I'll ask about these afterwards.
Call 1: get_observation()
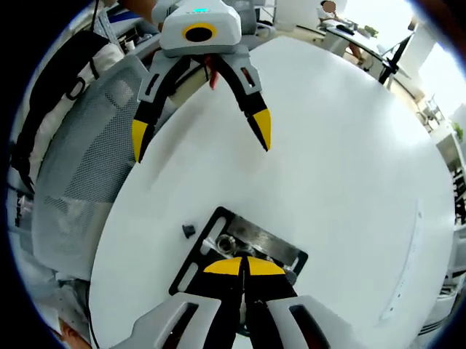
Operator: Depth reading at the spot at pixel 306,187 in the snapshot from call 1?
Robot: 8.2 inches.
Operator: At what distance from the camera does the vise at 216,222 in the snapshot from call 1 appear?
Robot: 7.8 inches.
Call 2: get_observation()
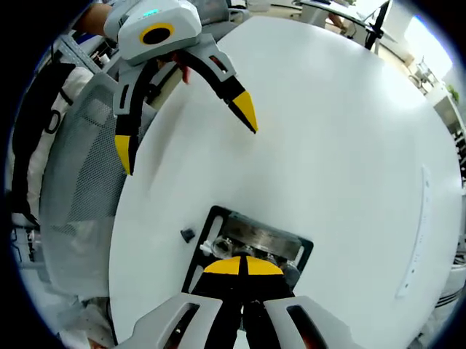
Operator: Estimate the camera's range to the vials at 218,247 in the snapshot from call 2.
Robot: 5.5 inches.
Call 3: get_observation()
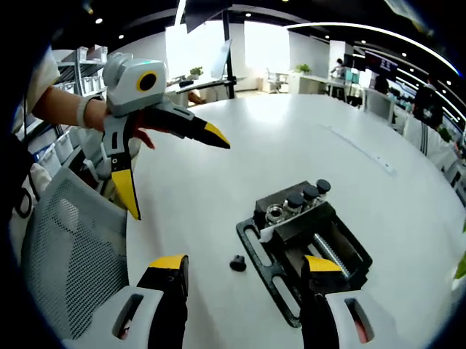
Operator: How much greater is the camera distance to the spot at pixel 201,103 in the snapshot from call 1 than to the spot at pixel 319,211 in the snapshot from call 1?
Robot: 2.6 inches.
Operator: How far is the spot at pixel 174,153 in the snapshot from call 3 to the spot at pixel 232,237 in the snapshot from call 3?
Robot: 10.6 inches.
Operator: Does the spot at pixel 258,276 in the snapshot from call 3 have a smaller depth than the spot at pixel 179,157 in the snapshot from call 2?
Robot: Yes.
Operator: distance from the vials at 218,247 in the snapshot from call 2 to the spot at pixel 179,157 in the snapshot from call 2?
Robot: 5.8 inches.
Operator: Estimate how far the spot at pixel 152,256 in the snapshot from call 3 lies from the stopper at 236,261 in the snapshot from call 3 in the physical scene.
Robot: 4.7 inches.
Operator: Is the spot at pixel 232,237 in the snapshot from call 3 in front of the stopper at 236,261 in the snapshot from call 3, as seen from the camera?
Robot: No.
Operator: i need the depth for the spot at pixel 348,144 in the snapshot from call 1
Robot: 9.0 inches.
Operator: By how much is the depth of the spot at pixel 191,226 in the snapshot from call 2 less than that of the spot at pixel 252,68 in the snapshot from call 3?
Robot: 133.6 inches.
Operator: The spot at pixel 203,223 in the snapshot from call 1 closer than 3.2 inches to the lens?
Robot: No.
